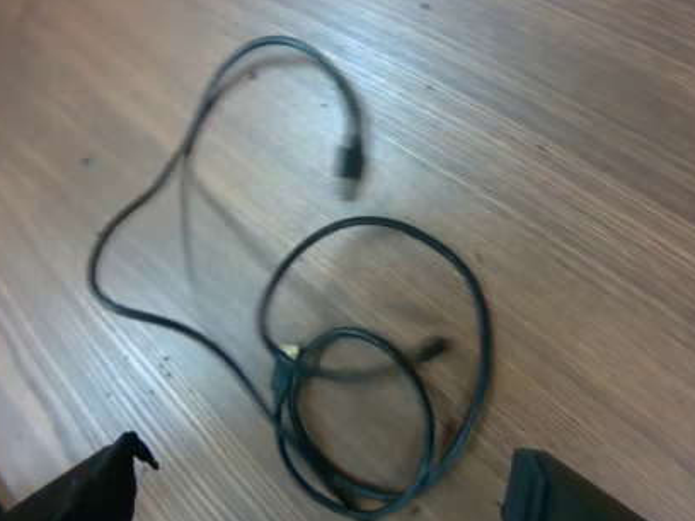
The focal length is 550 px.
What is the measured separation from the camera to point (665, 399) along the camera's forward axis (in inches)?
11.11

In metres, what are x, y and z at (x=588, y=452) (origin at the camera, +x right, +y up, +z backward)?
(0.128, -0.102, -0.294)

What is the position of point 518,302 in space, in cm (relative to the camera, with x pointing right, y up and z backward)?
(9.6, -2.4, -31.3)

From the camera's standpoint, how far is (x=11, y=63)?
1.650 ft

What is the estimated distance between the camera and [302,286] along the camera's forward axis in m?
0.37

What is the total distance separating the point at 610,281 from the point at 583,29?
0.14 metres

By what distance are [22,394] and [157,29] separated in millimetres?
332

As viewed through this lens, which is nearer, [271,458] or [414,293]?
[414,293]

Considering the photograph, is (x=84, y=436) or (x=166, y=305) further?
(x=84, y=436)

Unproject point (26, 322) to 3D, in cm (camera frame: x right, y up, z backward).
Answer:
(-28.4, -5.5, -47.5)

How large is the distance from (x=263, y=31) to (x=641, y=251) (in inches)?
11.19

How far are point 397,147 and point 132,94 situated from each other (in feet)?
0.76

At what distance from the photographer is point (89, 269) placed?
447 mm

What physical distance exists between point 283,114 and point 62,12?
25.8cm

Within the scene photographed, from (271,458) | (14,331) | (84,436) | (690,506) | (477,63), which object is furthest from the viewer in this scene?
(14,331)

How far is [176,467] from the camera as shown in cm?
40.1

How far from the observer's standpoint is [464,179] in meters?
0.33

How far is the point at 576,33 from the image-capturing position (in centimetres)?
31.0

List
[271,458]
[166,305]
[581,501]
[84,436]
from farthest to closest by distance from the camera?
1. [84,436]
2. [166,305]
3. [271,458]
4. [581,501]

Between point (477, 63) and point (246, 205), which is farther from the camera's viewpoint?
point (246, 205)

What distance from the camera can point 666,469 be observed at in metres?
0.28

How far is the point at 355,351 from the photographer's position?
350mm

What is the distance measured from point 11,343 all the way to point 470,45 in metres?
0.45
